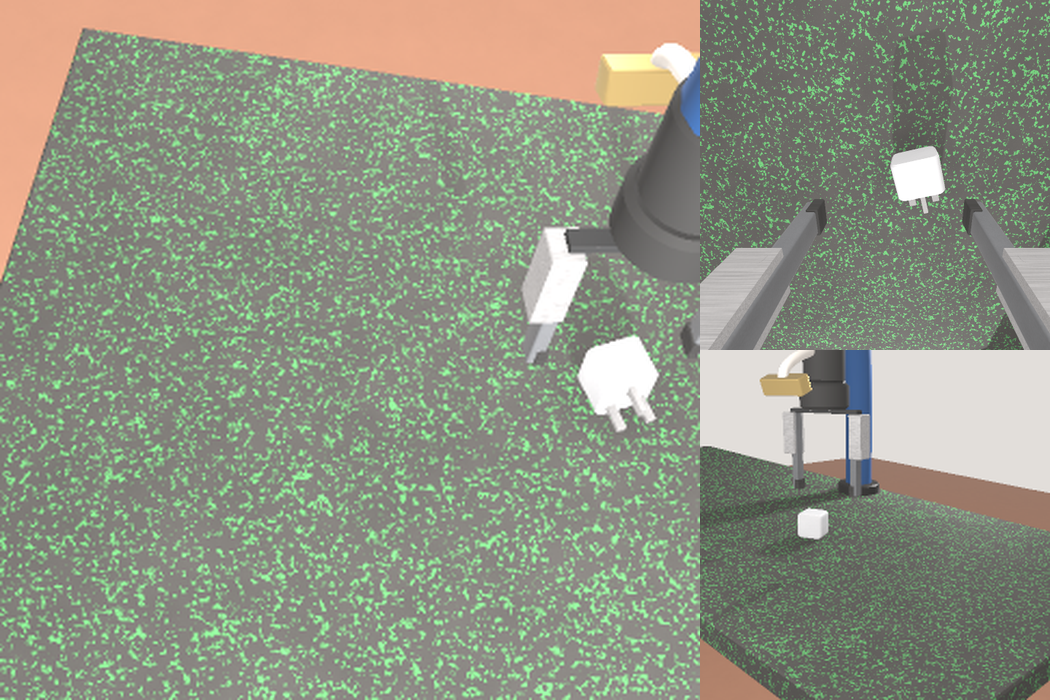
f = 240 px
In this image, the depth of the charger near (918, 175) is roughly 186 millimeters.
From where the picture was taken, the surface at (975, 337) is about 291 millimeters away.
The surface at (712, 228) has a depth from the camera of 279 millimeters.
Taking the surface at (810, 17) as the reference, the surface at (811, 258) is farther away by 82 millimeters.
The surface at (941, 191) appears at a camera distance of 189 millimeters.
